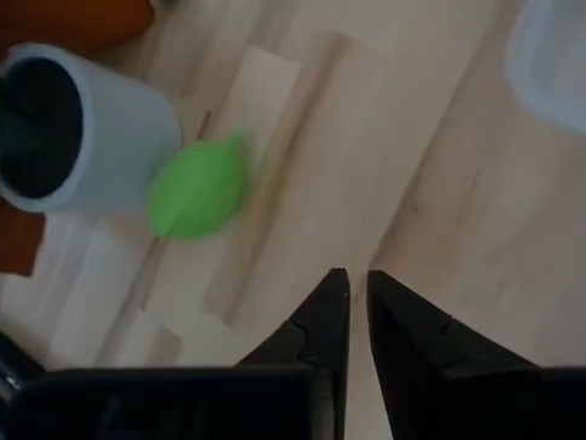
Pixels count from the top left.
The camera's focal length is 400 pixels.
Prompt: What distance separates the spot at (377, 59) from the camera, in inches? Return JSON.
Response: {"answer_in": 9.0}

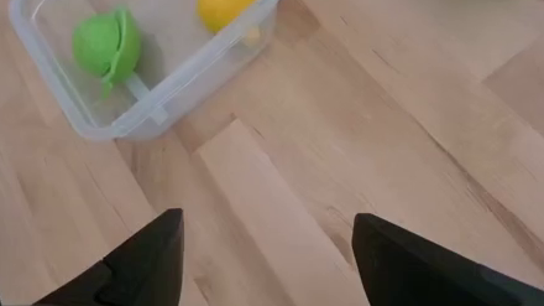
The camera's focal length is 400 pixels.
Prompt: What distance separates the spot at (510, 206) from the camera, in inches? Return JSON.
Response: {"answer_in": 10.0}

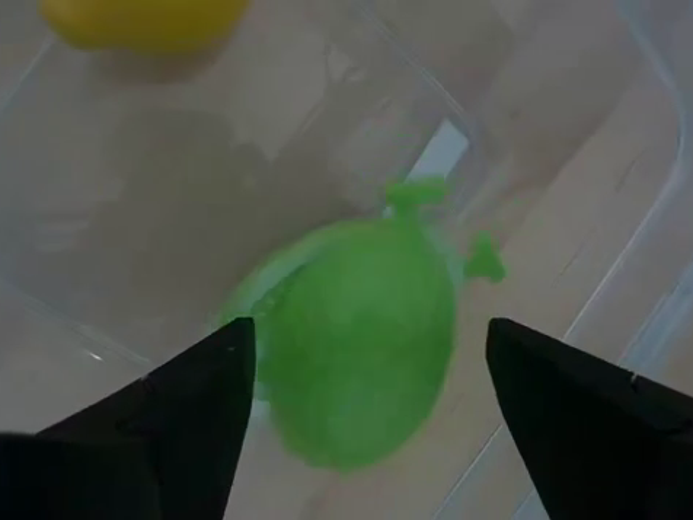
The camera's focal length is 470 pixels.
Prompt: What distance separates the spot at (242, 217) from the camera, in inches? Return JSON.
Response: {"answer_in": 5.4}

